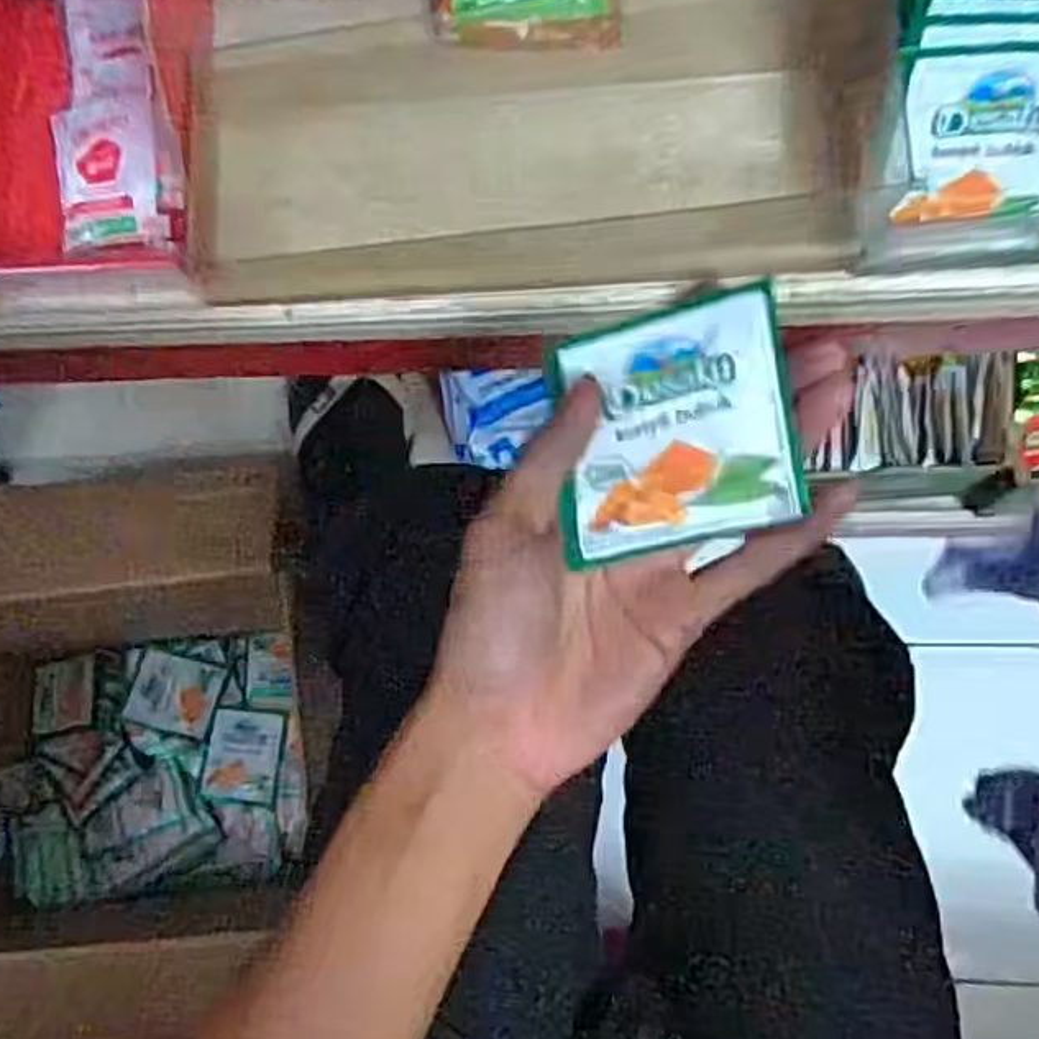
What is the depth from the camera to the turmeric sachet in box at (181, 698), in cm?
89.3
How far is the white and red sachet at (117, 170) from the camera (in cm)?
46.4
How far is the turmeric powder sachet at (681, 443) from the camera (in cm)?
32.1
